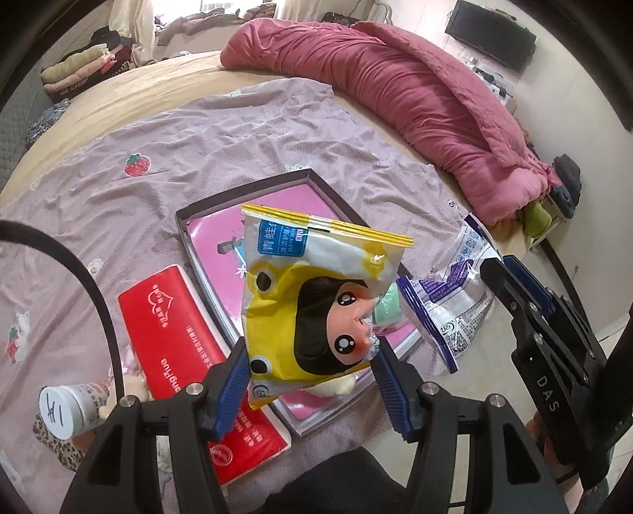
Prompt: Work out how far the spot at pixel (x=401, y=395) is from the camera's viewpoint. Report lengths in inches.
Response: 2.9 in

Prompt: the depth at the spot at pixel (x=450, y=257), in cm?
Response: 16.4 cm

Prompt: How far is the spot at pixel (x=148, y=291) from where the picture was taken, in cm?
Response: 17.2 cm

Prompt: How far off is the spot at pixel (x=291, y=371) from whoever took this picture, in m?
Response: 0.105 m

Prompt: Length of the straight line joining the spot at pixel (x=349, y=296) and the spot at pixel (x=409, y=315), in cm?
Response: 7.8 cm

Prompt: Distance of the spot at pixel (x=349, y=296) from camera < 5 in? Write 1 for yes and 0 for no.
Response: 1

